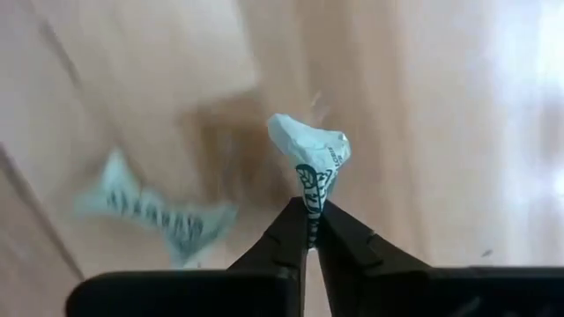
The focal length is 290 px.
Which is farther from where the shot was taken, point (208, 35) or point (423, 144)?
point (423, 144)

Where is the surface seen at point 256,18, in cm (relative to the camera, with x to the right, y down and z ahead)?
(-1.0, -4.8, 9.7)

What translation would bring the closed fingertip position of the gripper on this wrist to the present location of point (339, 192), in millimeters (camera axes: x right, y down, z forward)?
(12, -5, 11)

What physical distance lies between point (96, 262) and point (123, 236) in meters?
0.016

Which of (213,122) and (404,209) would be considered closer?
(213,122)

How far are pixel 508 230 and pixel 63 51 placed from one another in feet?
0.658

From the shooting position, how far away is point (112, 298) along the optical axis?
0.117 ft

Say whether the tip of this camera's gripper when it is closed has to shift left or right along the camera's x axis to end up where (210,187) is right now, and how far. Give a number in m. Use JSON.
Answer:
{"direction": "left", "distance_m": 0.040}

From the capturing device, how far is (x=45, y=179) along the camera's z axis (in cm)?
10.1

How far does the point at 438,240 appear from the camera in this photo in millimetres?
135

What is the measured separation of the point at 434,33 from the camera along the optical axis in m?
0.108

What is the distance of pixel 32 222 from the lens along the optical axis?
104mm

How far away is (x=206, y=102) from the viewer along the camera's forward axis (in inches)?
4.03

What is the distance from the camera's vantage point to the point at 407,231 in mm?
130

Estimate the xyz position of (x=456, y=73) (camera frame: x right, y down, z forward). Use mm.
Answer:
(69, -35, 114)

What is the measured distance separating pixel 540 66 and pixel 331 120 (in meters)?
0.092

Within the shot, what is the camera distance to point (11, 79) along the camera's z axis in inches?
3.58

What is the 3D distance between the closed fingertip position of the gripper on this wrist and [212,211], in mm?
39

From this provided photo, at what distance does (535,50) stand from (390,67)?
0.063 meters

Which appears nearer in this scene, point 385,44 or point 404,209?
point 385,44

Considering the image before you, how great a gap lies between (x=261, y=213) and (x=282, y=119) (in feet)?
0.138

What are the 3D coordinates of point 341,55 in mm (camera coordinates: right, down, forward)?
(21, -38, 105)

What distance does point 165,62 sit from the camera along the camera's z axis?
0.097m

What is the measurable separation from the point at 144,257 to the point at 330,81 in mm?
101

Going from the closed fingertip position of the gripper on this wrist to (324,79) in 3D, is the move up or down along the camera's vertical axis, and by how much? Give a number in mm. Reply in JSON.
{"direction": "up", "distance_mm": 48}
